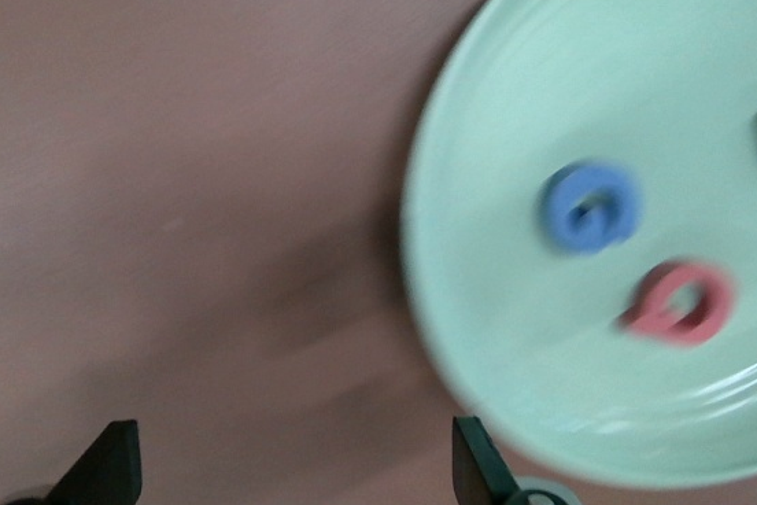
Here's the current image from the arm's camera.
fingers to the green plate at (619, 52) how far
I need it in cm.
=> 16.0
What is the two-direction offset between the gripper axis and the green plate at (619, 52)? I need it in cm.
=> right 10.6; up 11.8
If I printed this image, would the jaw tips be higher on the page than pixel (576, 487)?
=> yes
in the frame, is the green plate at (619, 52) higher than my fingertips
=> yes
